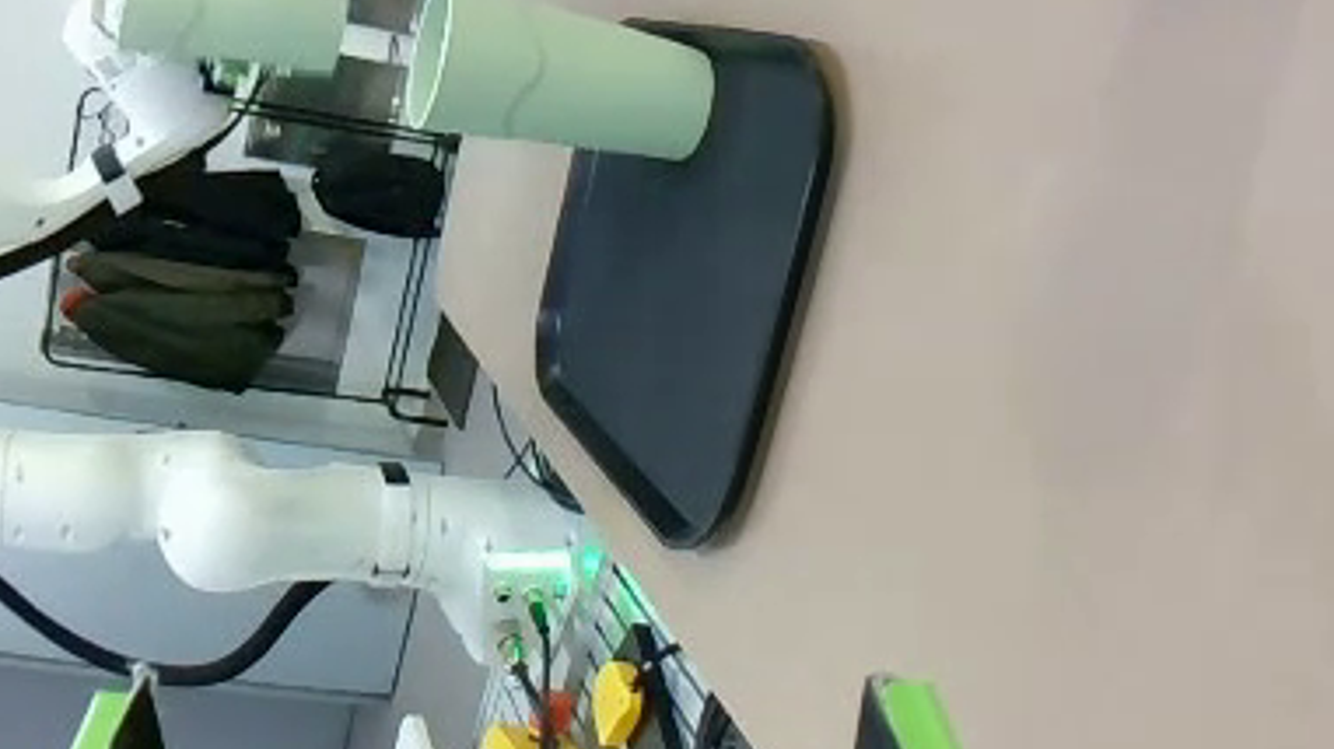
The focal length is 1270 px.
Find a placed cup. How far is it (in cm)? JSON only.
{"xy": [509, 68], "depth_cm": 64.9}
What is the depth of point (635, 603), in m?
1.043
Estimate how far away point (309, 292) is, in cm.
486.8
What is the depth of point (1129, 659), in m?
0.345
